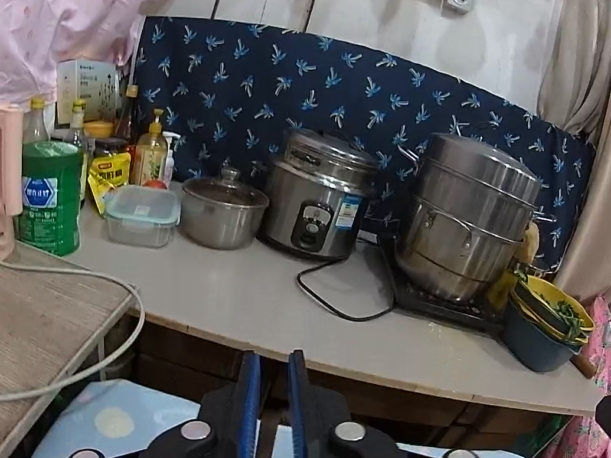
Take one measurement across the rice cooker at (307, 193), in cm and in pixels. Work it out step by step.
Physical size ≈ 22.3 cm
Endpoints: (267, 183), (366, 208)
Apparent size = √((366 − 267)² + (208 − 183)²) = 102 px
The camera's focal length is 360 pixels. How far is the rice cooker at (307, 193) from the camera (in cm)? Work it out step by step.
Distance = focal length × physical size / apparent size = 360 × 22.3 / 102 = 78.7 cm
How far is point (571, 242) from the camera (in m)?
0.82
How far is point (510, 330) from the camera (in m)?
0.67
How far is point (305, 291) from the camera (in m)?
0.69
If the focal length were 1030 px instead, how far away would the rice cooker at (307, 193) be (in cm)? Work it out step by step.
Distance = focal length × physical size / apparent size = 1030 × 22.3 / 102 = 225.2 cm
